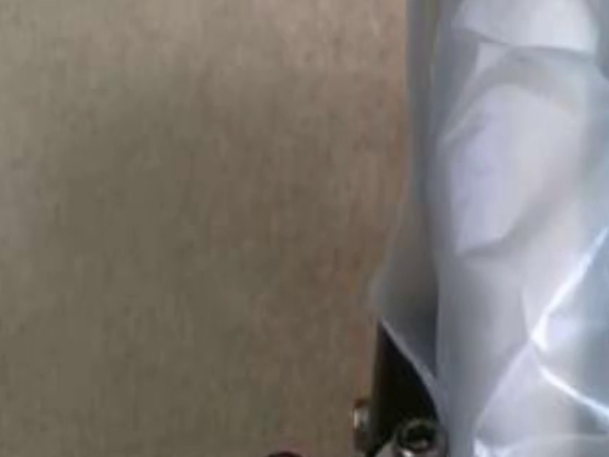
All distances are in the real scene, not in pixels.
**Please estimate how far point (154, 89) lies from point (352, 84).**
3.8 inches

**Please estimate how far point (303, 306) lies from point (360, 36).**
4.4 inches

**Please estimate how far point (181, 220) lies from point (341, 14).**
4.5 inches

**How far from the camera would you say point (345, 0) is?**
14.5 inches

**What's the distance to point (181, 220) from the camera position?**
13.0 inches

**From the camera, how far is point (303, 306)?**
13.0 inches

